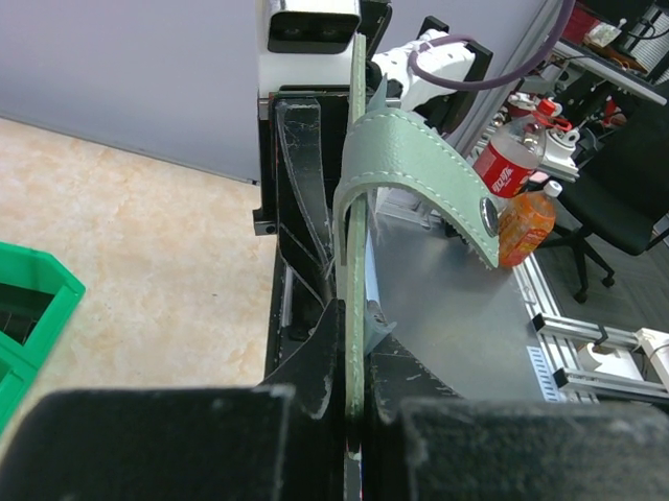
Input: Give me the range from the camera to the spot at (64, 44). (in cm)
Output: 76.3 cm
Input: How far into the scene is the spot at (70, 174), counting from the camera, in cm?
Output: 74.9 cm
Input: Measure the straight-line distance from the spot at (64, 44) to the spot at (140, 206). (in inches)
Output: 11.8 in
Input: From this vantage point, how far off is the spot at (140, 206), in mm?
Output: 754 mm
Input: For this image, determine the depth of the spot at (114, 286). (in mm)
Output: 637 mm
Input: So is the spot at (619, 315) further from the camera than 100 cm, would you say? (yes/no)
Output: Yes
